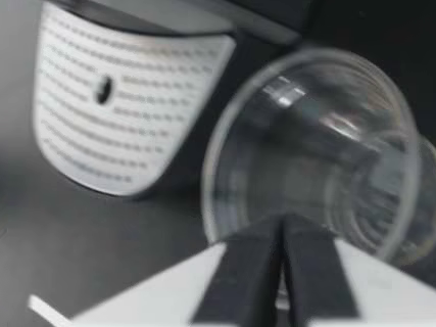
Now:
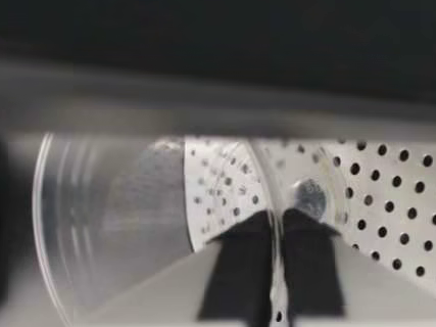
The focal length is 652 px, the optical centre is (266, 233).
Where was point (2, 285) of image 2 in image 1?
out of view
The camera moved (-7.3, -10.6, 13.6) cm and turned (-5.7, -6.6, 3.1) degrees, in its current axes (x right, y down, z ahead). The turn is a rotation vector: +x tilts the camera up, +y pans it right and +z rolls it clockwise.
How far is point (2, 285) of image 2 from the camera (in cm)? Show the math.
Match in image 1: out of view, so can't triangulate
Depth: about 52.8 cm
